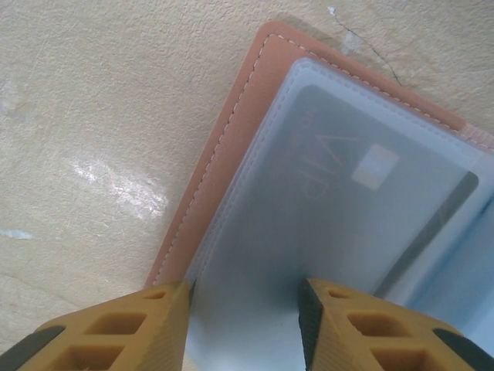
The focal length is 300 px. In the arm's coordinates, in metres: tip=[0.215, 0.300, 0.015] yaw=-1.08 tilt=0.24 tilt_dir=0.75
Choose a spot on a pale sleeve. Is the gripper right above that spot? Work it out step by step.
Pale sleeve: at (254, 263)
Where the gripper would land: (247, 290)
Error right in the image ≈ 0.002 m
Error up in the image ≈ 0.009 m
Image right, in the arm's axes = (cos(yaw), sin(yaw)) = (cos(-1.08), sin(-1.08)) = (0.471, -0.882)
Image up, in the arm's axes = (-sin(yaw), cos(yaw)) = (0.882, 0.471)
Move = error right * image right + error up * image up = 0.002 * (0.471, -0.882) + 0.009 * (0.882, 0.471) = (0.009, 0.002) m
Goal = tip + move = (0.215, 0.300) + (0.009, 0.002) = (0.224, 0.302) m
Length of the move = sqrt(0.009^2 + 0.002^2) = 0.009 m
Lined up (within 0.02 m)? 0.009 < 0.02, so yes
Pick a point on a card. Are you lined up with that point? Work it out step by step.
Card: at (363, 201)
Where the gripper would land: (247, 290)
Error right in the image ≈ 0.033 m
Error up in the image ≈ 0.029 m
Image right, in the arm's axes = (cos(yaw), sin(yaw)) = (cos(-1.08), sin(-1.08)) = (0.471, -0.882)
Image up, in the arm's axes = (-sin(yaw), cos(yaw)) = (0.882, 0.471)
Move = error right * image right + error up * image up = 0.033 * (0.471, -0.882) + 0.029 * (0.882, 0.471) = (0.041, -0.015) m
Goal = tip + move = (0.215, 0.300) + (0.041, -0.015) = (0.256, 0.285) m
Length of the move = sqrt(0.041^2 + (-0.015)^2) = 0.044 m
Lined up (within 0.02 m)? 0.044 >= 0.02, so no
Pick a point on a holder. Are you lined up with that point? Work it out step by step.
Holder: at (224, 148)
Where the gripper would land: (247, 290)
Error right in the image ≈ -0.007 m
Error up in the image ≈ 0.044 m
Image right, in the arm's axes = (cos(yaw), sin(yaw)) = (cos(-1.08), sin(-1.08)) = (0.471, -0.882)
Image up, in the arm's axes = (-sin(yaw), cos(yaw)) = (0.882, 0.471)
Move = error right * image right + error up * image up = -0.007 * (0.471, -0.882) + 0.044 * (0.882, 0.471) = (0.036, 0.027) m
Goal = tip + move = (0.215, 0.300) + (0.036, 0.027) = (0.251, 0.327) m
Length of the move = sqrt(0.036^2 + 0.027^2) = 0.045 m
Lined up (within 0.02 m)? 0.045 >= 0.02, so no
